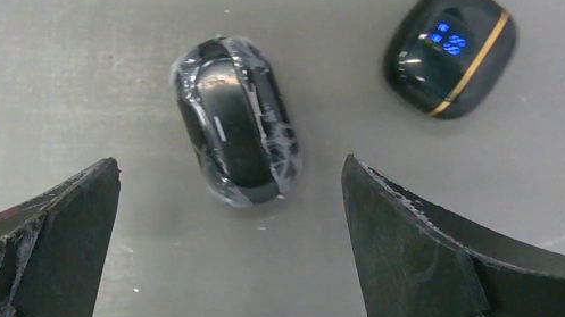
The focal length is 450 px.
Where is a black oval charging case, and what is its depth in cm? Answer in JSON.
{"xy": [453, 46], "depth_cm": 17.3}
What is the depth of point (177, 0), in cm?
19.0
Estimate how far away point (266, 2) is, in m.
0.192
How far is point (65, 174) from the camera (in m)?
0.187
